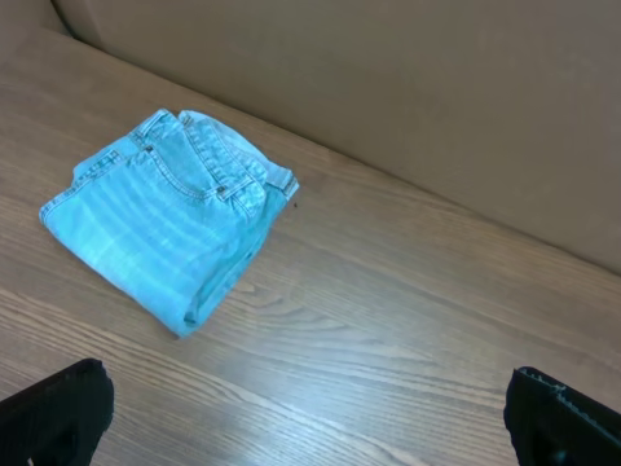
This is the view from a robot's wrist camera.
depth of pixel [304, 300]

I'd estimate 56.6 centimeters.

please estimate depth for pixel [412, 121]

Depth: 54.4 centimeters.

depth of pixel [44, 347]

Close to 48.0 centimeters.

What's the depth of pixel [308, 232] in this frame?

Close to 60.8 centimeters.

Pixel [197, 414] and pixel [291, 282]: which one is nearer to the camera?

Pixel [197, 414], it seems.

Looking at this photo, what's the depth of pixel [80, 22]?

Somewhere near 62.7 centimeters.

How far off is pixel [197, 414] from pixel [291, 282]?

Looks like 19.9 centimeters.

